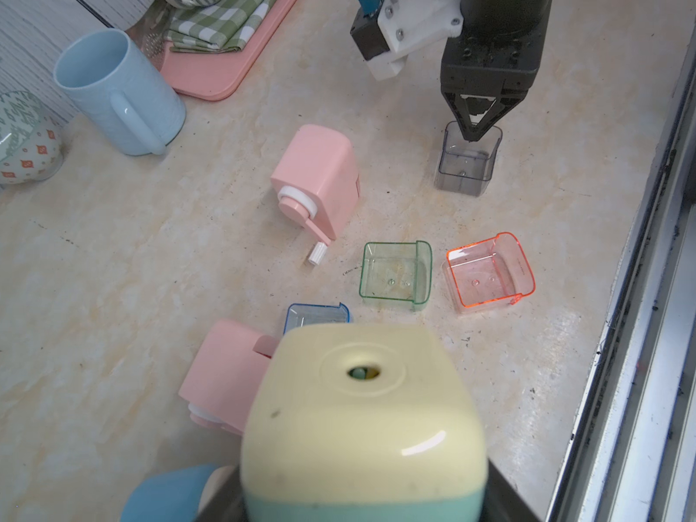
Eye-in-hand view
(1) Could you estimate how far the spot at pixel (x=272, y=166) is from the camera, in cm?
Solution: 34.6 centimeters
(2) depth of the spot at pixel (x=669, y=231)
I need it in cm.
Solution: 25.9 centimeters
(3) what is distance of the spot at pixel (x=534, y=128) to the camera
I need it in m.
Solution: 0.320 meters
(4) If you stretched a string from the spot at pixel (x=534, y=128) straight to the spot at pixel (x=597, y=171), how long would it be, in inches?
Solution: 3.0 inches
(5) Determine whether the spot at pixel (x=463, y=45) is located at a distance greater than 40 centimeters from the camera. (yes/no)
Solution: No
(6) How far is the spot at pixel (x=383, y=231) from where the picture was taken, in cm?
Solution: 29.5 centimeters
